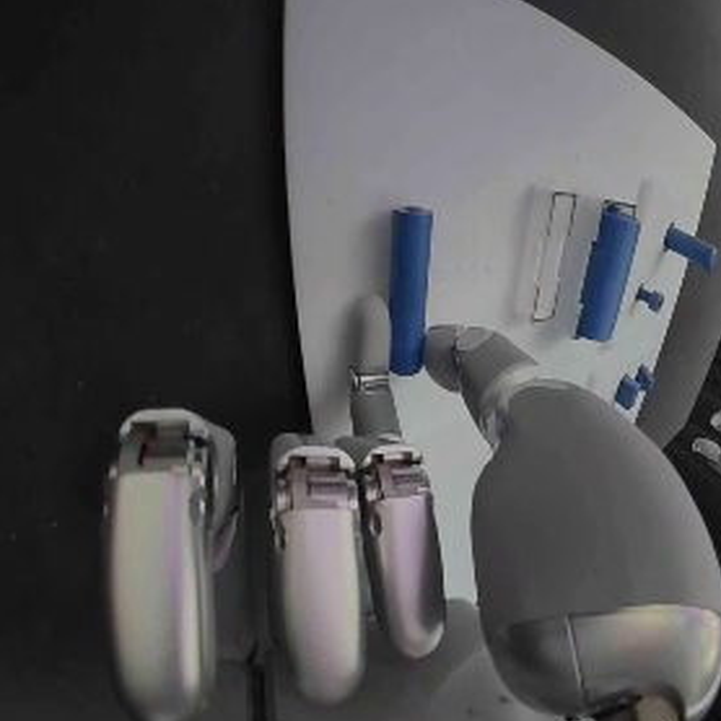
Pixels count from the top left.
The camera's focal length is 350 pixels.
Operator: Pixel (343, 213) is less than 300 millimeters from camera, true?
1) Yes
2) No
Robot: 1) Yes
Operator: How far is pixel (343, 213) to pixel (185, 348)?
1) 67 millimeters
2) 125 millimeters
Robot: 1) 67 millimeters
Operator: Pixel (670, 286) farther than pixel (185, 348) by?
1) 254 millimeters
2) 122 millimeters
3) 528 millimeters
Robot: 2) 122 millimeters
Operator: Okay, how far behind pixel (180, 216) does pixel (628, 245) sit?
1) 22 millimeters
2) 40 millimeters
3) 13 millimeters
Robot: 2) 40 millimeters
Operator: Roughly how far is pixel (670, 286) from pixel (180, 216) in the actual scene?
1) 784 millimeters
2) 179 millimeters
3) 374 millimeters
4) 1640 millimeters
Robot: 3) 374 millimeters
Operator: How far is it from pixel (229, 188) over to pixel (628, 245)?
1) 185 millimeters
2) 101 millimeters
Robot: 1) 185 millimeters
